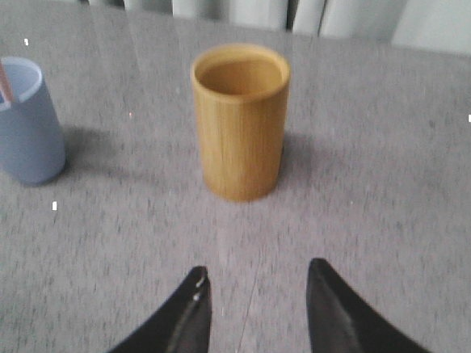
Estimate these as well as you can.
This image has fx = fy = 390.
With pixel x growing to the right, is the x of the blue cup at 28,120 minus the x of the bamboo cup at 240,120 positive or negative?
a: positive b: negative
b
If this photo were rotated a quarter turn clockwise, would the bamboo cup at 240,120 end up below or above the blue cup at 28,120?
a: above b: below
b
